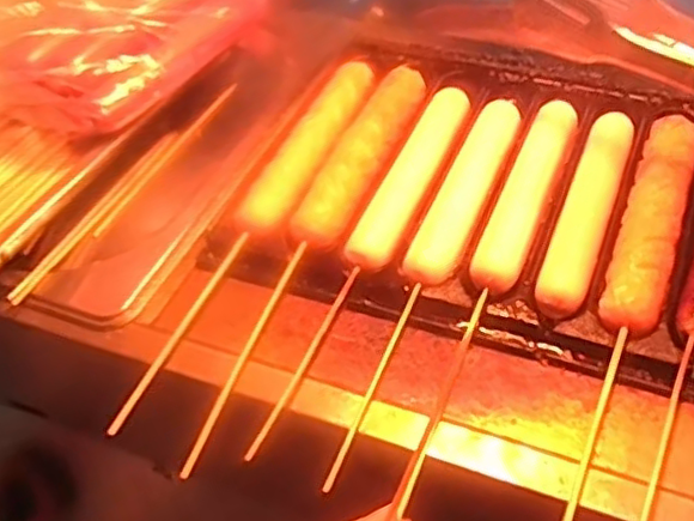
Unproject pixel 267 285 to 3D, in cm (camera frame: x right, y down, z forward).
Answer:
(-4.6, 1.4, 43.3)

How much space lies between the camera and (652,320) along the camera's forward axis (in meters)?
0.37

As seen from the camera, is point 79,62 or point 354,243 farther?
point 79,62

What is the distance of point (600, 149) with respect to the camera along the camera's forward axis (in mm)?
458

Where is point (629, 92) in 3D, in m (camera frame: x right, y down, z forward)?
(0.194, -0.115, 0.500)

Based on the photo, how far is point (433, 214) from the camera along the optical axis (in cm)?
43.6

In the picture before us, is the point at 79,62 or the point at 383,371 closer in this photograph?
the point at 383,371

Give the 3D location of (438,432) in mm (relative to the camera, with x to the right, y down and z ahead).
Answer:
(45, 84, 361)

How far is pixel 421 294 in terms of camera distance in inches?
16.16

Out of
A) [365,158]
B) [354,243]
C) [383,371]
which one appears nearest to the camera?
[383,371]

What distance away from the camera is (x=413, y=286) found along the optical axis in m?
0.42

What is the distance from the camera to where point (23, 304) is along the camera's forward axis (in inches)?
17.35

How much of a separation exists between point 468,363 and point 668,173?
0.560ft

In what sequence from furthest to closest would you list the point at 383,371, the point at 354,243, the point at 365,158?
the point at 365,158 → the point at 354,243 → the point at 383,371

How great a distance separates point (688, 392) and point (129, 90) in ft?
1.20

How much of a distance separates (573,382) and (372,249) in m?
0.13

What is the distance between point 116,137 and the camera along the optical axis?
48.6 centimetres

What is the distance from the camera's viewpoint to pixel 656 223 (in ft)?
1.33

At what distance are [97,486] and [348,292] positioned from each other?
0.28 metres

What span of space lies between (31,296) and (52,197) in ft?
0.20

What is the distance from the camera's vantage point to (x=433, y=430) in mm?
362

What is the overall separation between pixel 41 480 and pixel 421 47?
17.30 inches

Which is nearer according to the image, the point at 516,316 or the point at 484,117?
the point at 516,316
